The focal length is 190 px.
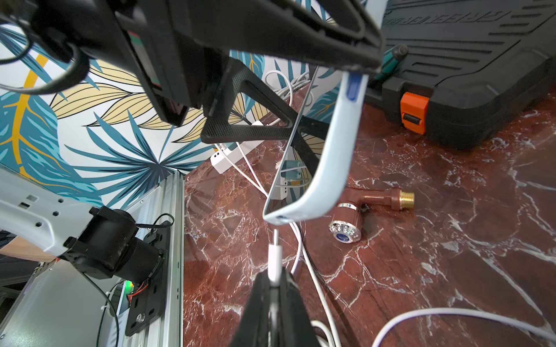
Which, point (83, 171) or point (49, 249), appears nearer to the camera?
point (49, 249)

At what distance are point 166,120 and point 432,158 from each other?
12.57 inches

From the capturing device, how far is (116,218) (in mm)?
308

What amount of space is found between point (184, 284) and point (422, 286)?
0.340 meters

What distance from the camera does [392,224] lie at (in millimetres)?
239

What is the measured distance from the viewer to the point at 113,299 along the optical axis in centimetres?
38.8

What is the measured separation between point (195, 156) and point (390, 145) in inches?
21.52

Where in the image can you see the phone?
(328, 162)

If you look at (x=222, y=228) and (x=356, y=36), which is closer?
(x=356, y=36)

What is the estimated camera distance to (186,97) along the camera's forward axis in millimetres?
94

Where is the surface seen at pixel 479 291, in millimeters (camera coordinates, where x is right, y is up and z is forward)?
(182, -100, 172)

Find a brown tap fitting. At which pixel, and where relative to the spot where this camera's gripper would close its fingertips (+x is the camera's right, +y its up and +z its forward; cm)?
(372, 201), offset (12.8, 1.4, 15.6)

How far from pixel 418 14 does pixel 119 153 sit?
768 mm

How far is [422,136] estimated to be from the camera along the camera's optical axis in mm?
294

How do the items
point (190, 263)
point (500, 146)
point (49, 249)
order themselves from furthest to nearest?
point (190, 263) > point (49, 249) > point (500, 146)

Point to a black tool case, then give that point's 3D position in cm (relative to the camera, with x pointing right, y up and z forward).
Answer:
(469, 60), at (24.0, 12.6, 23.7)

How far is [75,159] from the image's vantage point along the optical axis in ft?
1.726

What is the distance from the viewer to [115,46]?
0.282 feet

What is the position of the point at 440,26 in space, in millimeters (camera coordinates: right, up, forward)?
(265, 213, 308)

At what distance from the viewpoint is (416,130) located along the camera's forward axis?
282 mm
